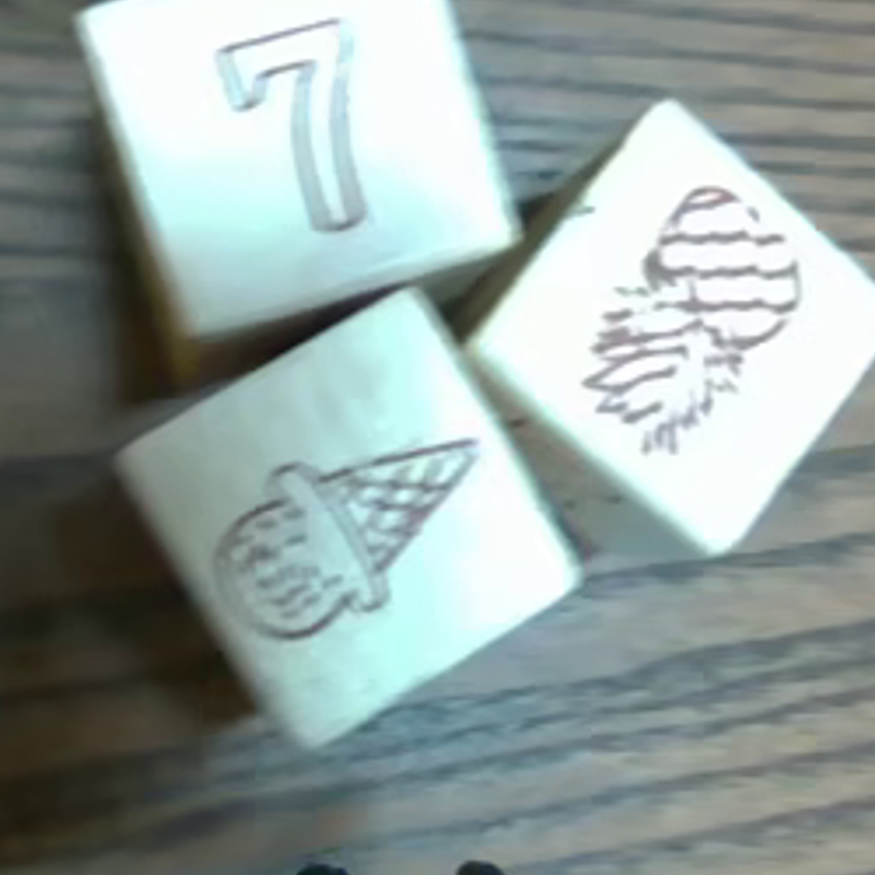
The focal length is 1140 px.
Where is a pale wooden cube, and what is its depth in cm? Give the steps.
Position in the image: (334, 488)
Edges: (263, 370), (442, 670)
Span in the image = √((442 - 263)² + (670 - 370)²) = 349 px
Real span ≈ 2.9 cm
Depth = focal length × real span / span in the image = 1140 × 2.9 / 349 = 9.5 cm
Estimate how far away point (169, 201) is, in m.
0.093
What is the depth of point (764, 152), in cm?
13.4
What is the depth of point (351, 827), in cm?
12.6
